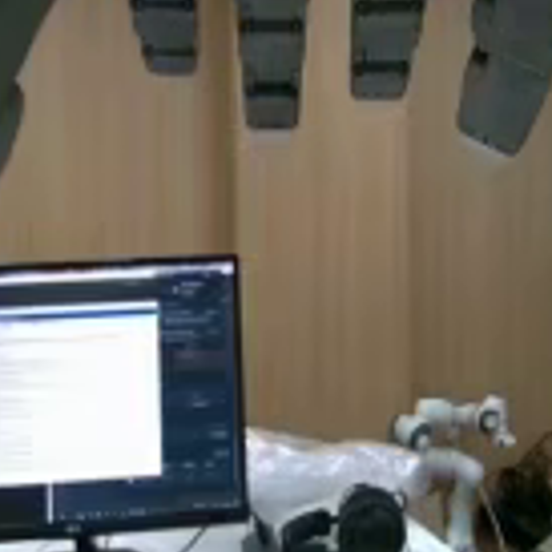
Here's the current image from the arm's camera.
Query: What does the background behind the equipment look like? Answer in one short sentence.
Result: It is a light brown surface that looks like wood paneling.
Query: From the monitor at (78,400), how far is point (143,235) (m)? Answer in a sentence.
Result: I get 1.77 m.
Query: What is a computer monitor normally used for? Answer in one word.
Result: Viewing
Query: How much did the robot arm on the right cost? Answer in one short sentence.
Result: I can't tell what the robot arm cost from a photo.
